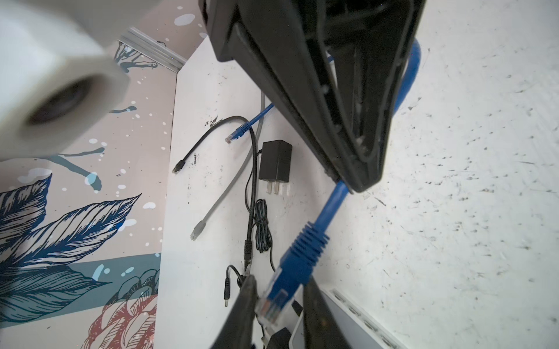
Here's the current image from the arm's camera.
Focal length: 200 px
* **end effector tip to the black adapter distance (cm):** 17
